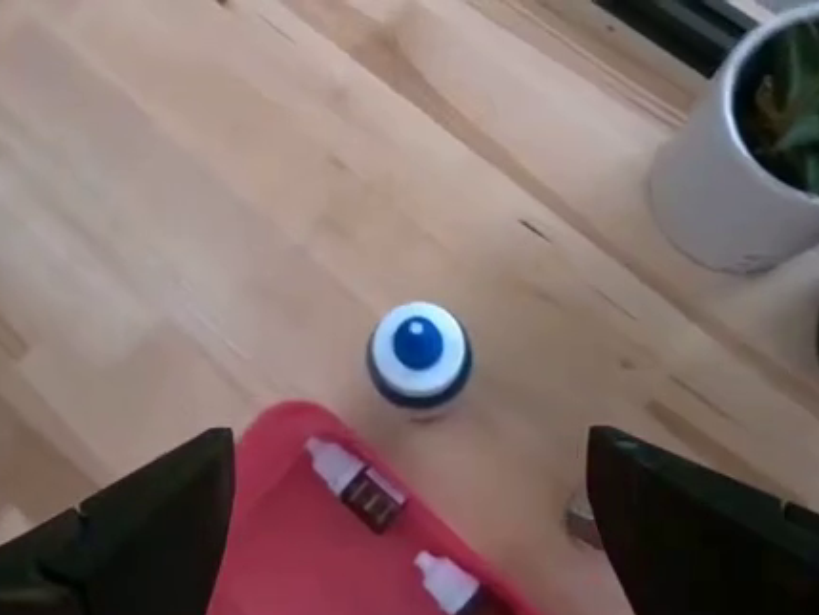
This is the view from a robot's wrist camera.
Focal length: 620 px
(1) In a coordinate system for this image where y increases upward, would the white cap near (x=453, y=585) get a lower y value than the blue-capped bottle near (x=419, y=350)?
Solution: yes
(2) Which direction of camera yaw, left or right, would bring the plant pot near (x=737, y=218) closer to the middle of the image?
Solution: right
